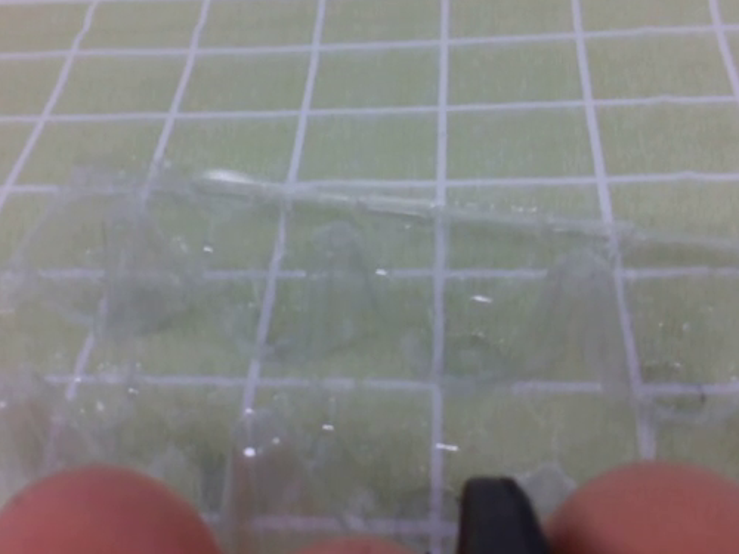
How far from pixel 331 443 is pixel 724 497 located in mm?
115

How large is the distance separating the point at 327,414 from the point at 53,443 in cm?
7.1

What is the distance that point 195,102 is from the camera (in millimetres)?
336

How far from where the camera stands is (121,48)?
0.367 meters

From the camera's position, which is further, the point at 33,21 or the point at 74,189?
the point at 33,21

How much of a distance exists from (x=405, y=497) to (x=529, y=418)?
3.8cm

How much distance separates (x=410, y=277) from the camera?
26.4cm

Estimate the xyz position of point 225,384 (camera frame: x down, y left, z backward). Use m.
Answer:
(0.029, 0.039, -0.239)

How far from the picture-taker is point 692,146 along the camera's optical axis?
300 mm

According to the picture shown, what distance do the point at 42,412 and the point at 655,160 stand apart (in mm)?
203

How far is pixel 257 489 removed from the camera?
215 millimetres

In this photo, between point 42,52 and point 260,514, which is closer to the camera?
point 260,514

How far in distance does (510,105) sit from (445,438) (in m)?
0.146

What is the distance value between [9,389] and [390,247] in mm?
117

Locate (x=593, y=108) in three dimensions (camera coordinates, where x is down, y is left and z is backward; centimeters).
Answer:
(-5.8, -7.7, -31.8)

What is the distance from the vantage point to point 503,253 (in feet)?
0.882

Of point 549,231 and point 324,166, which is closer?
point 549,231

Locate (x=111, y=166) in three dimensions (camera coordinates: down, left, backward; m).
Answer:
(-0.039, 0.090, -0.312)

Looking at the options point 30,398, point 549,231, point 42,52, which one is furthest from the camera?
point 42,52

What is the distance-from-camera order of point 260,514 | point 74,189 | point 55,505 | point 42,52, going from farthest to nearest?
1. point 42,52
2. point 74,189
3. point 260,514
4. point 55,505

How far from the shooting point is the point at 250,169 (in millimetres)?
306

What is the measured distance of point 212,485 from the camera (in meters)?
0.217

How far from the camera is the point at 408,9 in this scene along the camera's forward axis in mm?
365
